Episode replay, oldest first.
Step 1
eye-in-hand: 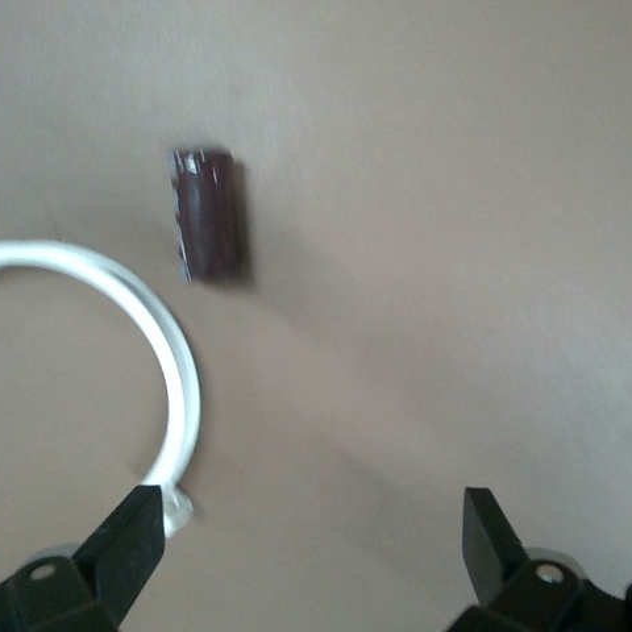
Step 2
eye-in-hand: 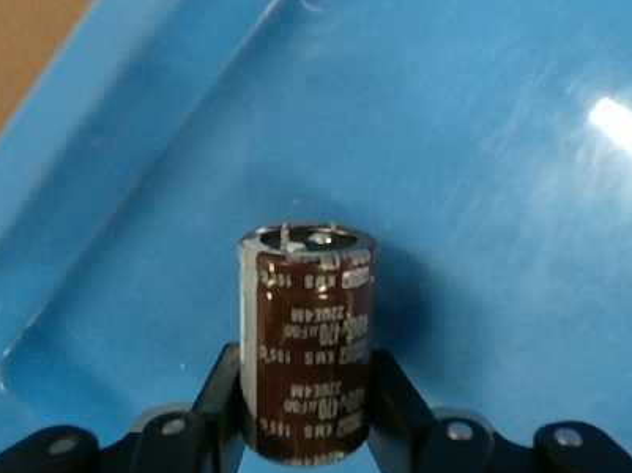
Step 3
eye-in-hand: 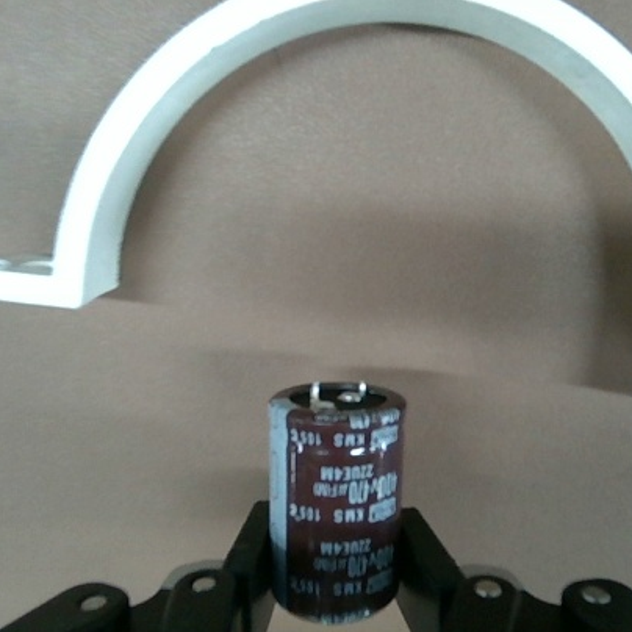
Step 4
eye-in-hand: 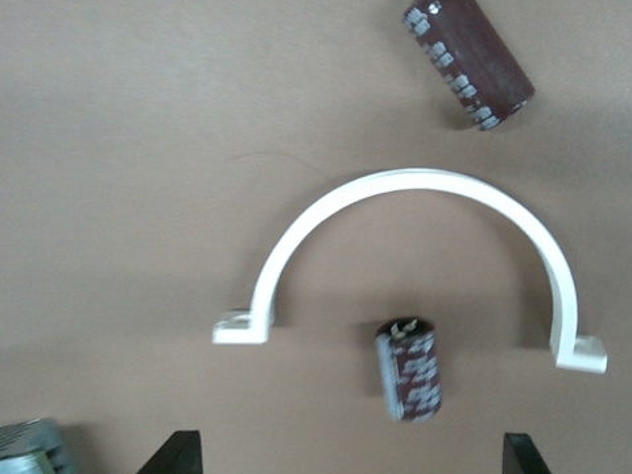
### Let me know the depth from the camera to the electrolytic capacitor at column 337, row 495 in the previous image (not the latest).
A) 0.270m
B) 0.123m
B)

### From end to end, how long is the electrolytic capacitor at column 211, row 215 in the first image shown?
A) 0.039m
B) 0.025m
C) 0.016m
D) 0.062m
D)

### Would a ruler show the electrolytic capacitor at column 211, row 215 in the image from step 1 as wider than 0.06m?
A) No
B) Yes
A)

